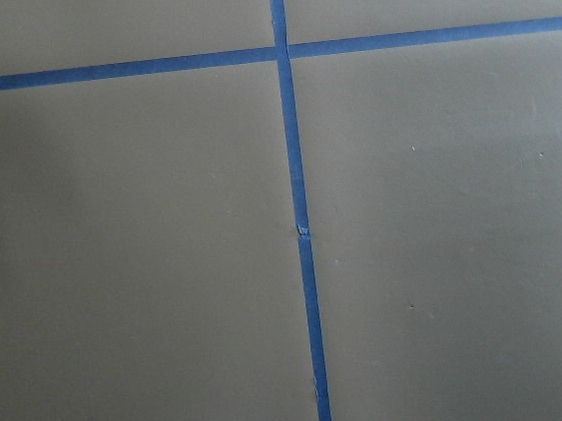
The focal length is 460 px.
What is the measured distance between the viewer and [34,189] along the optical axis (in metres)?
0.35

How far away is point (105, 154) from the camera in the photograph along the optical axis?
13.66 inches

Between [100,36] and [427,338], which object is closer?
[100,36]

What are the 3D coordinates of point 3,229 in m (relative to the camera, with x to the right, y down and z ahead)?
(-0.206, 0.014, 0.351)

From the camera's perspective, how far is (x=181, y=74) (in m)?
0.34

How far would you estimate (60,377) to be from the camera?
362mm

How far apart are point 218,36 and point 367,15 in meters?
0.11

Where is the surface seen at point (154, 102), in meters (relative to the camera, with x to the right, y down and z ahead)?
(-0.093, -0.079, 0.344)

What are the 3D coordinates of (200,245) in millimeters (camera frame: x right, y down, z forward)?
(-61, 27, 355)

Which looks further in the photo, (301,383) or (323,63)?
(301,383)

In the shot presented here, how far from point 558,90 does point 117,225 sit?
0.35 m

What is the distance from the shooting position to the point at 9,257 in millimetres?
353

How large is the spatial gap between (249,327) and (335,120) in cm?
17.2

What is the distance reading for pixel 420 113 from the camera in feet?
1.14

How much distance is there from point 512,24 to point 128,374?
39.6cm

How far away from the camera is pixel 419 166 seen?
1.153 ft

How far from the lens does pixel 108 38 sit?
339mm

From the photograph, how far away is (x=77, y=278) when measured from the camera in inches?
13.99

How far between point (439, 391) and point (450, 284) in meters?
0.09

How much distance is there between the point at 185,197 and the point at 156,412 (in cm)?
17.1
